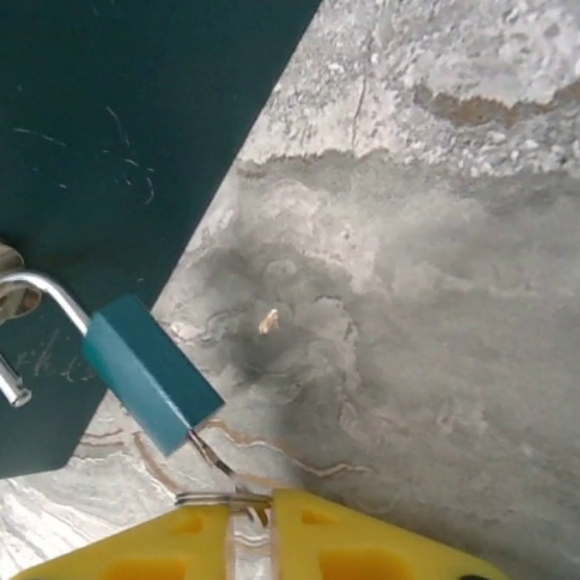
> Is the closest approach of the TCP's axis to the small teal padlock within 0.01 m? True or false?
false
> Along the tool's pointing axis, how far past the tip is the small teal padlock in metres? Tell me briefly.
Roughly 0.006 m ahead of the tips.
